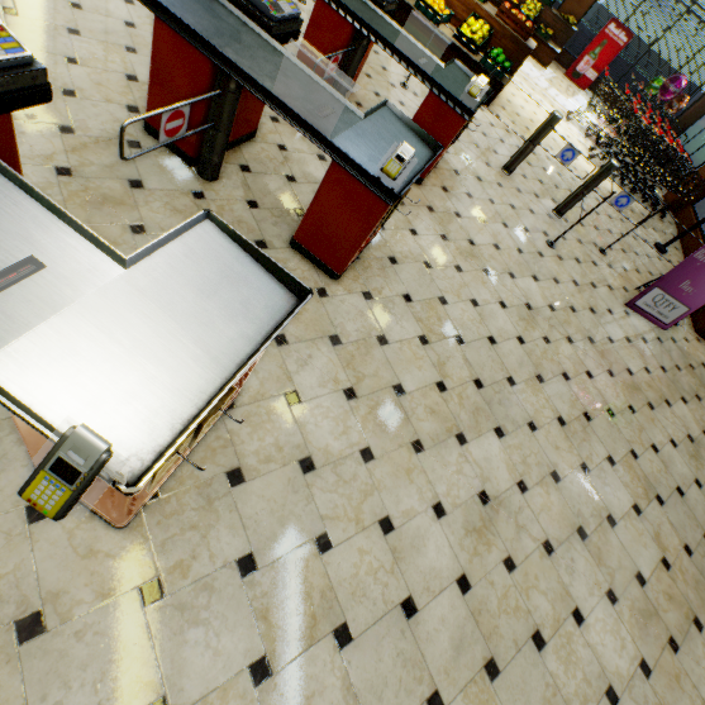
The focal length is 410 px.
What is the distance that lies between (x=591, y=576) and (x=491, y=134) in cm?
663

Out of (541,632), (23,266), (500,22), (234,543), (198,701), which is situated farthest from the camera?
(500,22)

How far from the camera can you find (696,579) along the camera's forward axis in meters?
3.73

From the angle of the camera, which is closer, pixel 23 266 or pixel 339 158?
pixel 23 266

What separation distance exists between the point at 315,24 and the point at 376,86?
1.77 metres

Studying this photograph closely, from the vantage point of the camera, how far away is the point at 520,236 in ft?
18.0

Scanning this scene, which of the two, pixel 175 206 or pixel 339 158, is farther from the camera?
pixel 175 206

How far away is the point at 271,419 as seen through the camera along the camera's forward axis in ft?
8.38

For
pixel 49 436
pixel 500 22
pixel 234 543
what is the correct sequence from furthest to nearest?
pixel 500 22
pixel 234 543
pixel 49 436

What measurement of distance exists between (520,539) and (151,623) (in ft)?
7.96

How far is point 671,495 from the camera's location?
4.17 metres

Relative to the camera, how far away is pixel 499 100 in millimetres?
8072

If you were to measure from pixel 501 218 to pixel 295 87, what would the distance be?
3660 mm

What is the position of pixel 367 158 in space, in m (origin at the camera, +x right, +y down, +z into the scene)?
(0.10, -1.35, 2.75)

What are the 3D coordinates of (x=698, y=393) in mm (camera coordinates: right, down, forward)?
(4672, 534, 5614)

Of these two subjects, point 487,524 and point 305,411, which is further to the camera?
point 487,524

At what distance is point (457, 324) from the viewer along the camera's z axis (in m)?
3.89

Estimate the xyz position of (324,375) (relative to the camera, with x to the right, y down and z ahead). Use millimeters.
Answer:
(-202, 157, 2901)

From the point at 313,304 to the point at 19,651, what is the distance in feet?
7.91

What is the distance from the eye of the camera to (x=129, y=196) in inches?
112

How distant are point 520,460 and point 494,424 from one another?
0.35m

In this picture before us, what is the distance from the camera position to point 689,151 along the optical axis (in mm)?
11767

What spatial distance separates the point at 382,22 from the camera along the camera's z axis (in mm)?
4221
